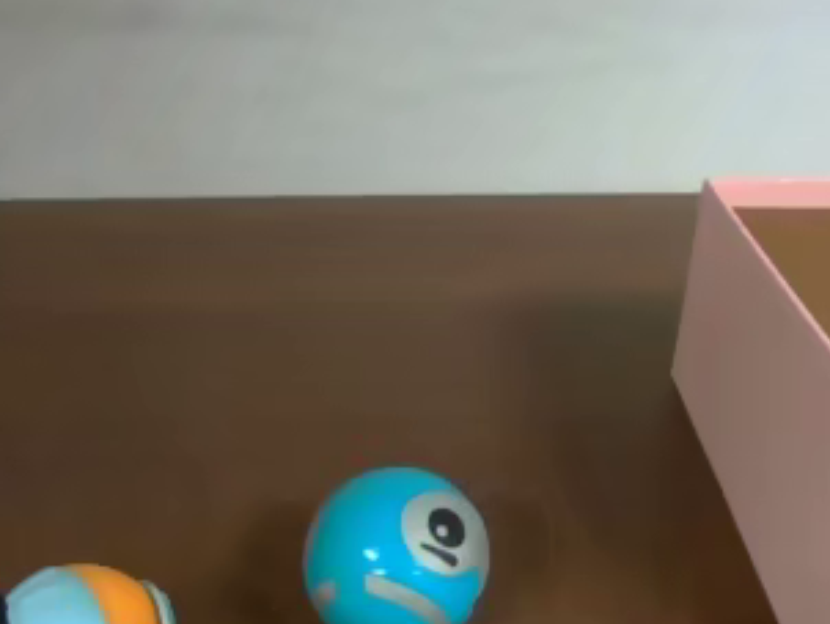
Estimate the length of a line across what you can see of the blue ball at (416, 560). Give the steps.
Physical size ≈ 5.5 cm
Opposite edges: (306, 560), (487, 560)
Apparent size = 487 − 306 = 181 px
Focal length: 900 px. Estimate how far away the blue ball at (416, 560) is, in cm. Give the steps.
Distance from the camera = focal length × physical size / apparent size = 900 × 5.5 / 181 = 27.3 cm
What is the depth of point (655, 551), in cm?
33.3
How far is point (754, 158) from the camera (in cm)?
62.2
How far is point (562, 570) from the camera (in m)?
0.324
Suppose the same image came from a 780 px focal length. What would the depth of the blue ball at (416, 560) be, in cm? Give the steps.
Distance from the camera = focal length × physical size / apparent size = 780 × 5.5 / 181 = 23.7 cm
